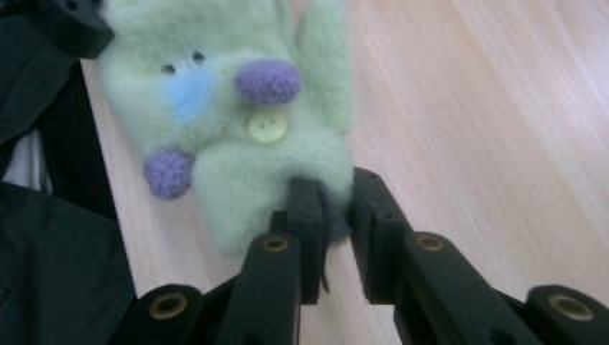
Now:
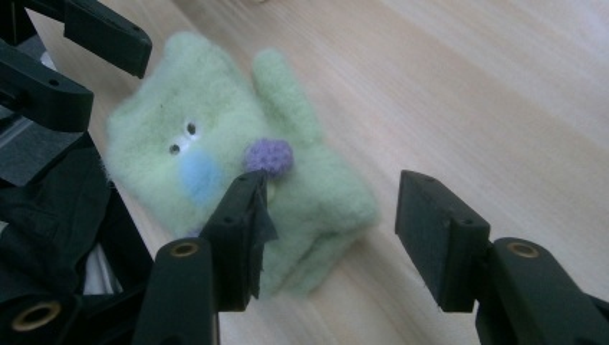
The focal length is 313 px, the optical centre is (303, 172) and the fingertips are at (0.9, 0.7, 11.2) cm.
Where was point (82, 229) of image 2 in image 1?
[21, 105]
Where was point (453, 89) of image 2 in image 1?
[481, 113]
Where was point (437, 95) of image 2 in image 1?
[465, 113]
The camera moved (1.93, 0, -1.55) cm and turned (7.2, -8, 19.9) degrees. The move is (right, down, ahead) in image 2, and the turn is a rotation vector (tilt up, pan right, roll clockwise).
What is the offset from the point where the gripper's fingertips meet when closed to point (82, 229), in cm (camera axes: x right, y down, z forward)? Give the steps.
Match in image 1: (21, 105)
Lens distortion: small
With the camera's turn undone = (21, 105) rotated by (-7.2, 8, -19.9) degrees = (92, 231)
Disparity in x = 92 − 82 = 10 px
Pixels from centre = 92 − 303 = -211 px
Depth = (focal length × move right − pixels from centre × move ahead) / disparity = (313 × 1.93 − (-211) × (-1.55)) / 10 = (604.09 − 327.05) / 10 = 277.04 / 10 = 27.7 cm
Right of the camera ≈ -19.8 cm
Down from the camera ≈ 5.1 cm
Offset = (right, down, depth) − fingertips = (-19.8, 5.1, 27.7) − (0.9, 0.7, 11.2) = (-20.7, 4.4, 16.5) cm
Between the fingers? no
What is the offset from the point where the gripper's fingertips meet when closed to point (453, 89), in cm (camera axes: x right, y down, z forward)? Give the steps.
Match in image 1: (481, 113)
Lens distortion: small
With the camera's turn undone = (481, 113) rotated by (-7.2, 8, -19.9) degrees = (510, 81)
Disparity in x = 510 − 453 = 57 px
Pixels from centre = 510 − 303 = 207 px
Depth = (focal length × move right − pixels from centre × move ahead) / disparity = (313 × 1.93 − 207 × (-1.55)) / 57 = (604.09 − (-320.85)) / 57 = 924.94 / 57 = 16.2 cm
Right of the camera = (x − centre x) × depth / focal length = (453 − 303) × 16.2 / 313 = 7.8 cm
Down from the camera = (y − centre y) × depth / focal length = (89 − 172) × 16.2 / 313 = -4.3 cm
Offset = (right, down, depth) − fingertips = (7.8, -4.3, 16.2) − (0.9, 0.7, 11.2) = (6.9, -5.0, 5.0) cm
Between the fingers? no
